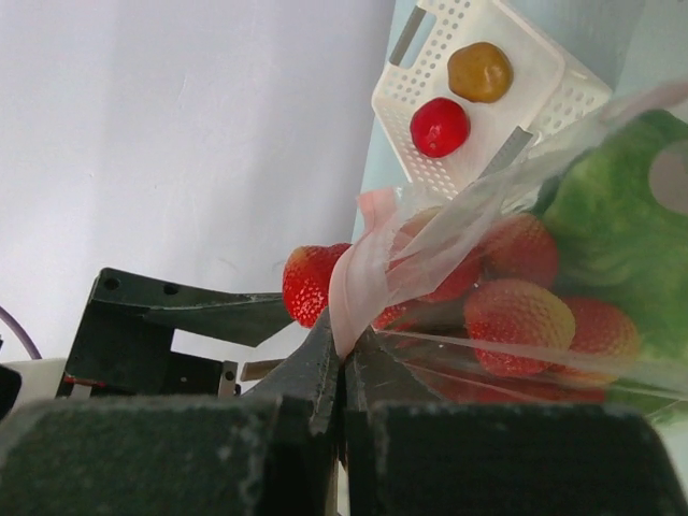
(1) Distance of the point at (x=200, y=89) from camera < 2000 mm? Write 1 for yes and 0 for no.
Solution: 1
(2) Do you think the point at (x=69, y=42) or the point at (x=290, y=415) is closer to the camera?
Solution: The point at (x=290, y=415).
(3) Which has more distance from the camera: the point at (x=603, y=30) or the point at (x=672, y=432)?
Solution: The point at (x=603, y=30).
